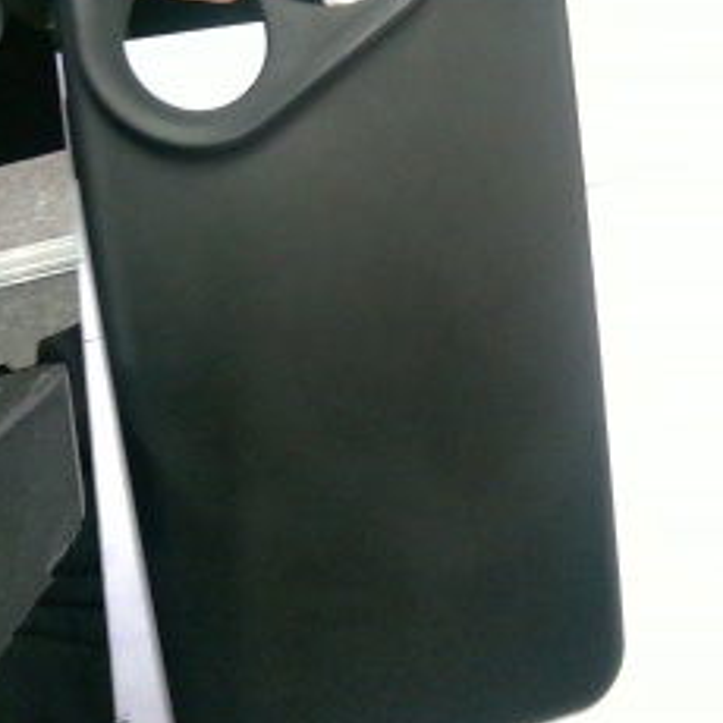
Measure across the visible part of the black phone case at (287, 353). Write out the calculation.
Real span: about 7.8 cm
Edges: (110, 369), (595, 326)
Span in pixels = sqrt((595 - 110)^2 + (369 - 326)^2) = 487 px
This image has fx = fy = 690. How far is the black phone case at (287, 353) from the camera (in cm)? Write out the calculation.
Depth = focal length * real span / span in pixels = 690 * 7.8 / 487 = 11.1 cm
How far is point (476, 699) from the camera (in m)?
0.114
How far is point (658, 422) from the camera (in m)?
0.253
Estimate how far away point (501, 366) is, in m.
0.111
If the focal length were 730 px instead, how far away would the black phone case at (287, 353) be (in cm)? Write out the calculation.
Depth = focal length * real span / span in pixels = 730 * 7.8 / 487 = 11.7 cm
